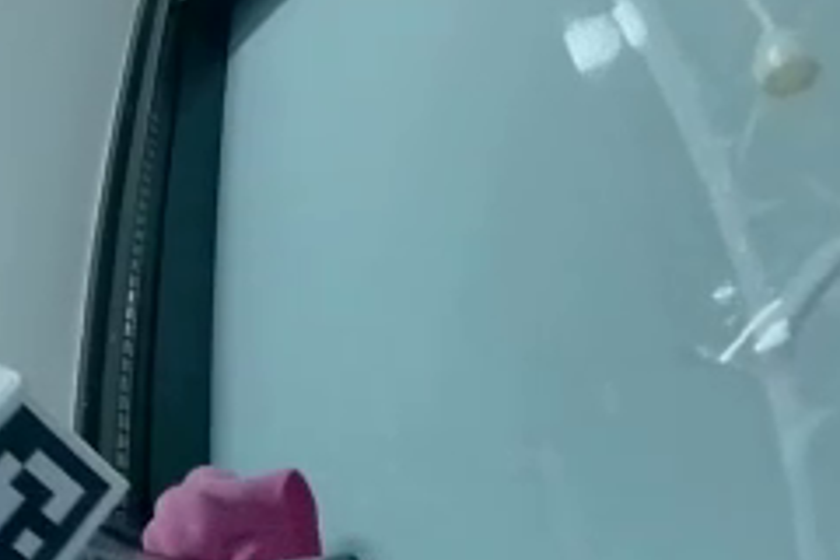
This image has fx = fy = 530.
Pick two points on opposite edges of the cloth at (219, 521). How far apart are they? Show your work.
Actual size ~ 9.9 cm
Endpoints: (148, 521), (320, 521)
Size in the image = 320 - 148 = 172 px
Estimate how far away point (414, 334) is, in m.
0.303
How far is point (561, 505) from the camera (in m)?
0.220
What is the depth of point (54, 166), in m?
0.483
